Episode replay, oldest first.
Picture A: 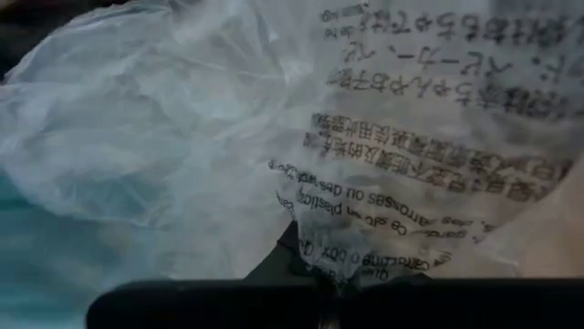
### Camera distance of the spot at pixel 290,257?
66 mm.

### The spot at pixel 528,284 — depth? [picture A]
35 mm.

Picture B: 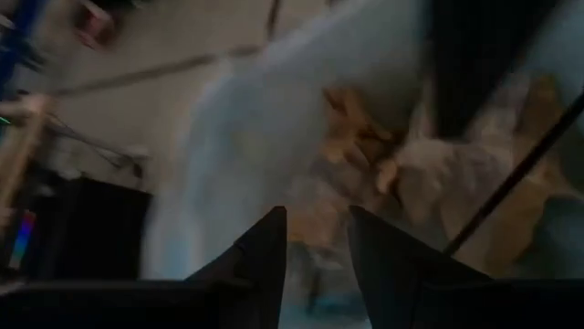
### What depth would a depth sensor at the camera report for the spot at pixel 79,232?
1560 mm.

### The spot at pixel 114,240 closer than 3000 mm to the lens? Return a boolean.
True

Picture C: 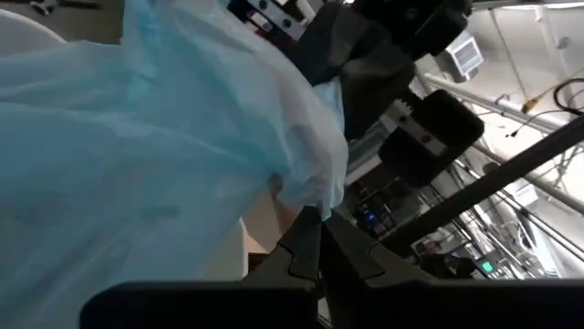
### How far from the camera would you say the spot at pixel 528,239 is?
4100 mm.

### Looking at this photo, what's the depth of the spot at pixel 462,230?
4199 mm.

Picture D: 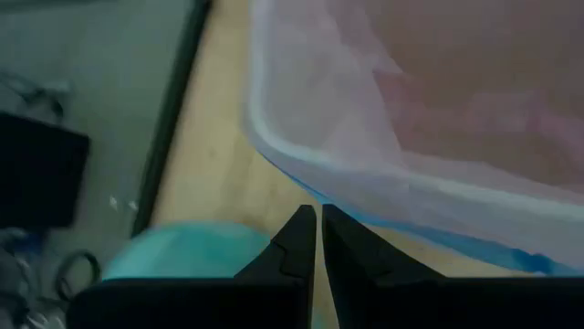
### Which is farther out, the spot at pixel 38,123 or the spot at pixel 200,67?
The spot at pixel 38,123.

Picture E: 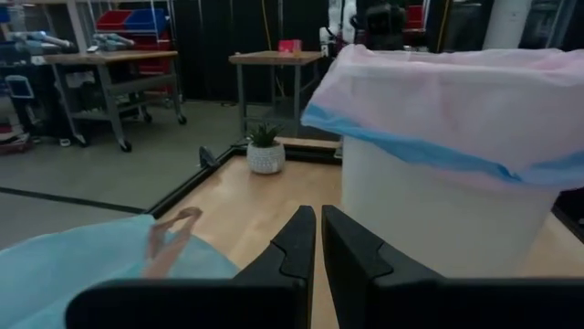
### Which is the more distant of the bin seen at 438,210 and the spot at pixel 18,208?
The spot at pixel 18,208.

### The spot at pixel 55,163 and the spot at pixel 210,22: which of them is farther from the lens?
The spot at pixel 210,22.

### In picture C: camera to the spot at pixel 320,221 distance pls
90 mm.

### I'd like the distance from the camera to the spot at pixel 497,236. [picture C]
4295 mm.

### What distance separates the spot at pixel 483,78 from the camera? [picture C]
3848 mm.

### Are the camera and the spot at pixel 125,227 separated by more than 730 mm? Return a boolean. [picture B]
True

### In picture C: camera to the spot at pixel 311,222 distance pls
89 mm.

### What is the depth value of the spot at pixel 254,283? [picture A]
35 mm.

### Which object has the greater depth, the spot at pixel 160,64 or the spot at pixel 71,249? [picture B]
The spot at pixel 160,64.

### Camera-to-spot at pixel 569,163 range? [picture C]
3040 mm.

